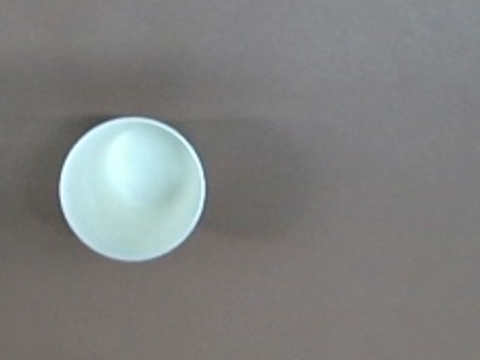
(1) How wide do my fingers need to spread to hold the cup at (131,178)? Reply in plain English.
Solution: Around 7.6 cm, I'd say.
